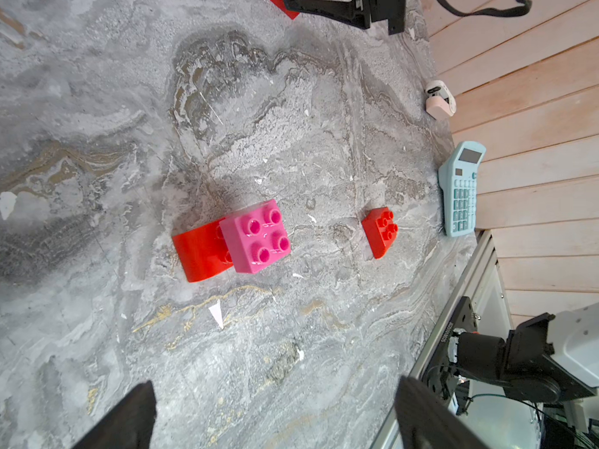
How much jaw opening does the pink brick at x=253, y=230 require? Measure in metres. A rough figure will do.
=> 0.04 metres
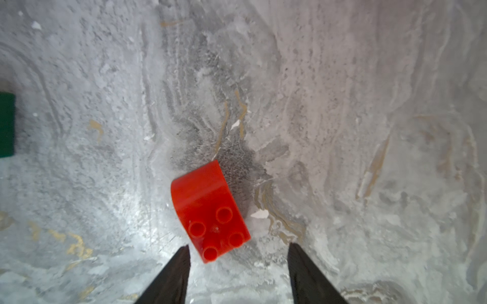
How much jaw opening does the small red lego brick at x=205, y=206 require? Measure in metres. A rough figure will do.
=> 0.03 metres
